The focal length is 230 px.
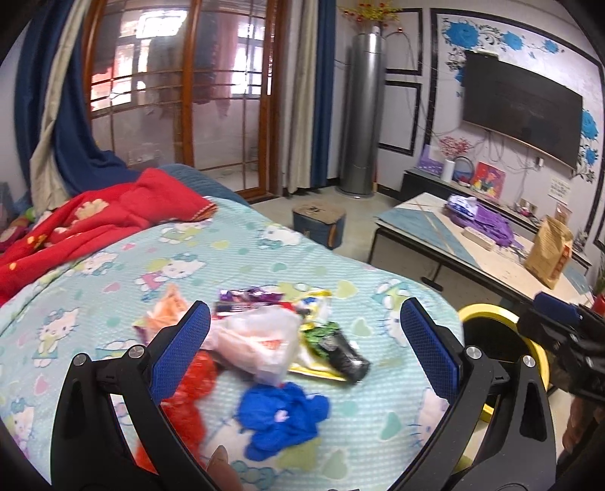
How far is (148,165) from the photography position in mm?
1398

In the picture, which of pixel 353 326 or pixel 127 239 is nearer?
pixel 353 326

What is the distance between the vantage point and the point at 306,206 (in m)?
1.467

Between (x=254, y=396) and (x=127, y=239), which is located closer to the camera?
(x=254, y=396)

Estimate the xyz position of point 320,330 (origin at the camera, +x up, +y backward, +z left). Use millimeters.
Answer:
(-91, -223, -18)

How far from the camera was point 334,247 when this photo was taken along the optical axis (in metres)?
1.456

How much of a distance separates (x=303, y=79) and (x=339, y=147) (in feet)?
3.139

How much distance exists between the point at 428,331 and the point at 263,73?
224.8 centimetres

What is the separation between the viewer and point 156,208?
0.431 meters

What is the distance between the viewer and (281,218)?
1.842 metres

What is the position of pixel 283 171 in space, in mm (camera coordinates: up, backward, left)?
(654, -2130, 178)

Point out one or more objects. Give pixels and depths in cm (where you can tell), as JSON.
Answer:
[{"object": "bin", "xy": [488, 314], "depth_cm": 35.5}, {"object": "clear plastic bag", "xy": [261, 340]}, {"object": "black wrapper", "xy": [346, 353], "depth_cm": 19.7}, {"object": "light-blue cartoon bedsheet", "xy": [265, 257], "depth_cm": 39.2}, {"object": "low table", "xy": [463, 246], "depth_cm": 75.9}, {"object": "small blue stool", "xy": [320, 223], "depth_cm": 131.5}]

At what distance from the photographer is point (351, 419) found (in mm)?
162

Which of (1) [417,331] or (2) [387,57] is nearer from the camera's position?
(1) [417,331]

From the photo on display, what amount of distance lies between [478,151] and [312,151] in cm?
159.1

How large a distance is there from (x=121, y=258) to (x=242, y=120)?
1825 millimetres

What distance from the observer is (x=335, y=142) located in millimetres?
2375

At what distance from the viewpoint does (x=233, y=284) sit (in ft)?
1.067
